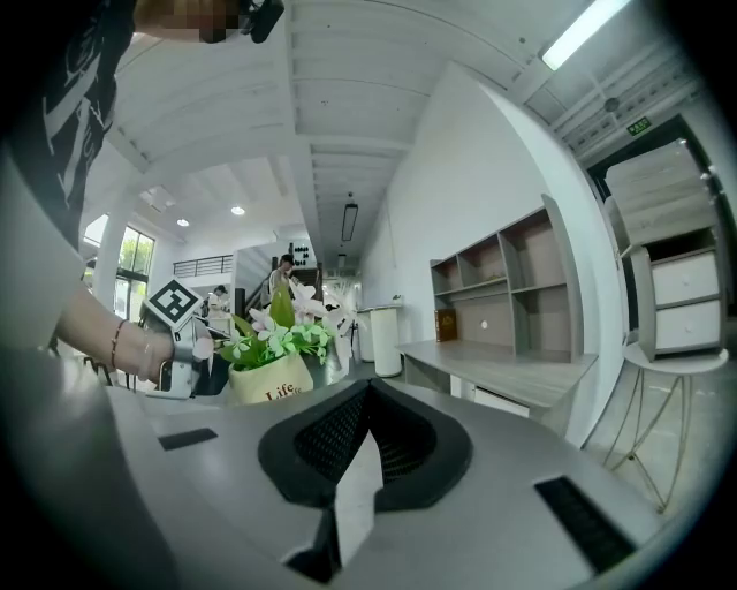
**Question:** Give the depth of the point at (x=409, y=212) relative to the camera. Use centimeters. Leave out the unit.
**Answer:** 191

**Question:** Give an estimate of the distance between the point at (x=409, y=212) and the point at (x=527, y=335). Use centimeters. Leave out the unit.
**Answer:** 174

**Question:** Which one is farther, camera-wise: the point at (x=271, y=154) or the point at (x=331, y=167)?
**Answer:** point at (x=331, y=167)

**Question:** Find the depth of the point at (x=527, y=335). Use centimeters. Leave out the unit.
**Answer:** 64

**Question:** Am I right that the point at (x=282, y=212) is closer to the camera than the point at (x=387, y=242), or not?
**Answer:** No.

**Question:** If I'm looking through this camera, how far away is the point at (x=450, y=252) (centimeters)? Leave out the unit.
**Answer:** 126

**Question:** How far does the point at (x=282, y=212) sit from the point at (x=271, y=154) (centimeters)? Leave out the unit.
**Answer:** 224

